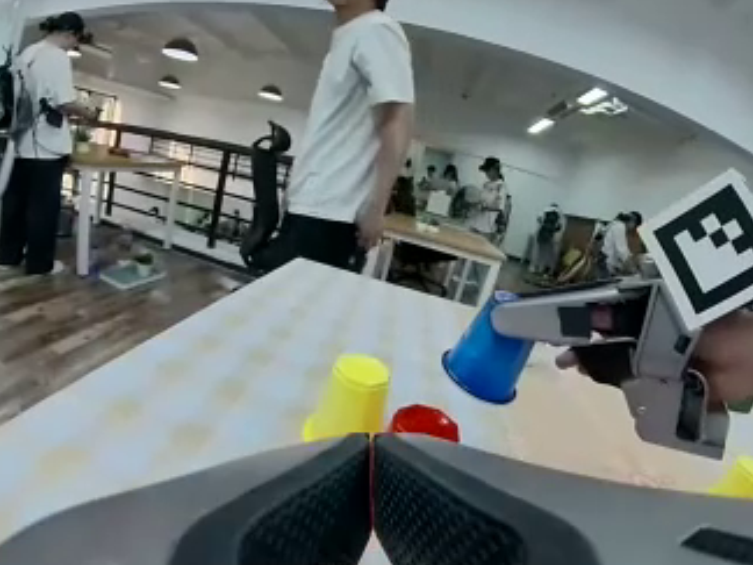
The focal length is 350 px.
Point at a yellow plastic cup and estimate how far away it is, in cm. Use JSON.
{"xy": [352, 408], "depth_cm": 26.0}
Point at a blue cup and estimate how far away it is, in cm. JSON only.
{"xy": [486, 361], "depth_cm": 26.2}
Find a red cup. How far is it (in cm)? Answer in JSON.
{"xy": [414, 419], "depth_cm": 22.7}
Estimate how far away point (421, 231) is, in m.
2.041
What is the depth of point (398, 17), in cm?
219.3
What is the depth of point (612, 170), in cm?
453.3
